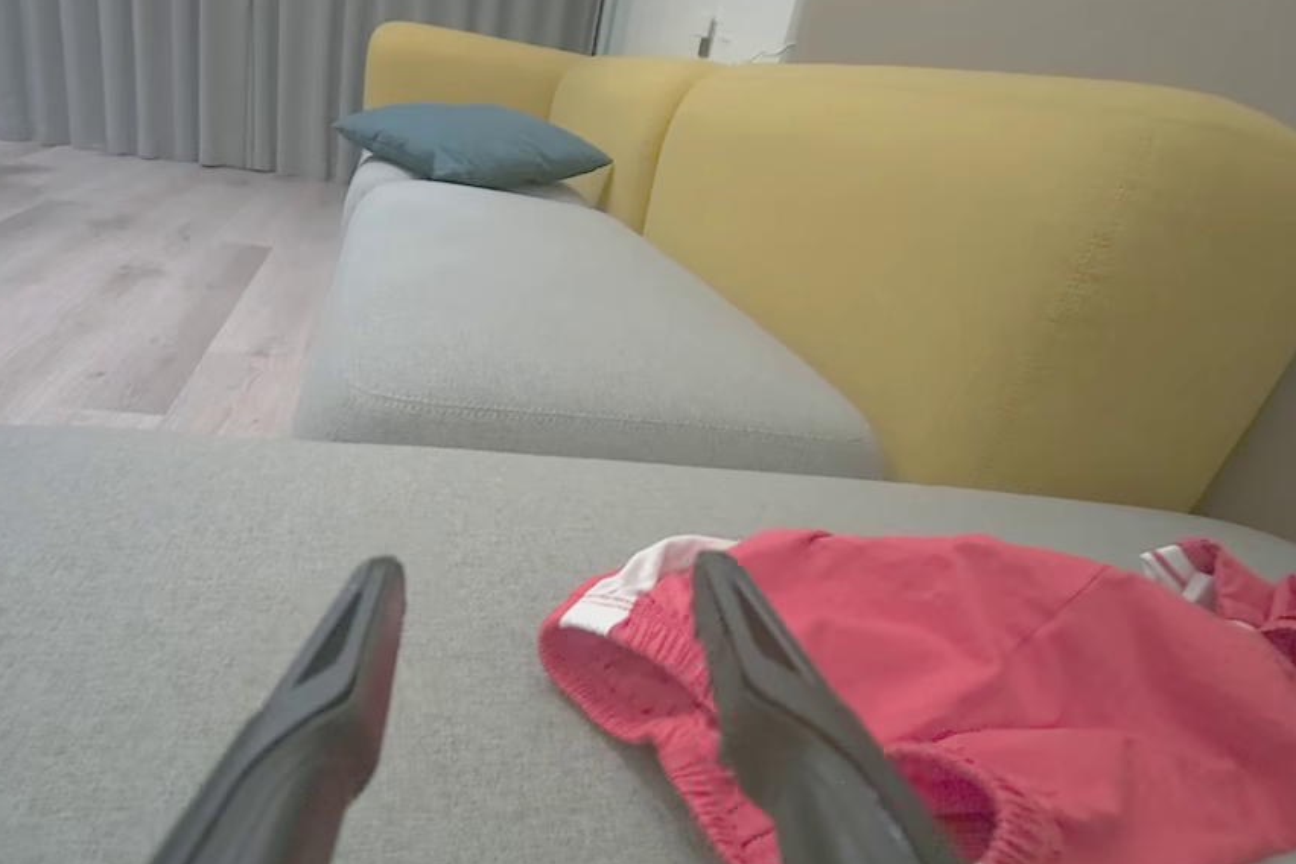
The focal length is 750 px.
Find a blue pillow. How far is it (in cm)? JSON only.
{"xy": [464, 143], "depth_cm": 155.5}
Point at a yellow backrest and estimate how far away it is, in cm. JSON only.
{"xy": [1033, 250], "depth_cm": 63.2}
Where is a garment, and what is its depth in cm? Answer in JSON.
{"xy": [1047, 688], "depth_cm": 27.5}
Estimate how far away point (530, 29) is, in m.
3.24
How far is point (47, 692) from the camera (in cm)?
24.5
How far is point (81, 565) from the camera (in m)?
0.30
